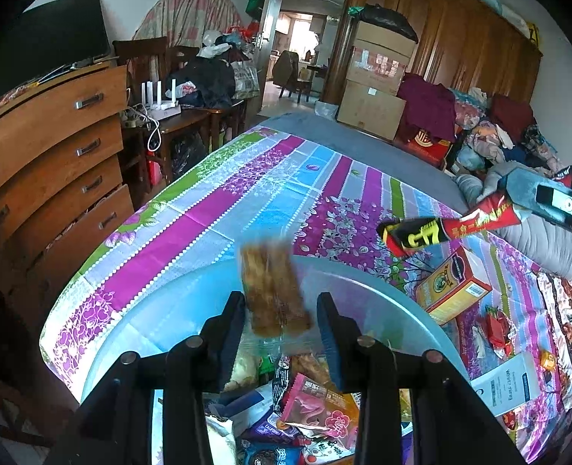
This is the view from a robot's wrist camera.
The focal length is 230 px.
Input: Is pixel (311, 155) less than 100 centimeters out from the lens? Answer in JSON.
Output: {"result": true}
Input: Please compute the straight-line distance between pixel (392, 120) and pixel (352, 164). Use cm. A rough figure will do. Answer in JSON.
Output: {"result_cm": 95}
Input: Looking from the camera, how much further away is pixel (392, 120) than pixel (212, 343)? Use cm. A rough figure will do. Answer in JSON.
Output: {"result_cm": 128}
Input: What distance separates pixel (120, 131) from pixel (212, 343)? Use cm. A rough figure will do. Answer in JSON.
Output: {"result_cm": 100}
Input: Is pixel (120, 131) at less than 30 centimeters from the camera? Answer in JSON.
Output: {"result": false}
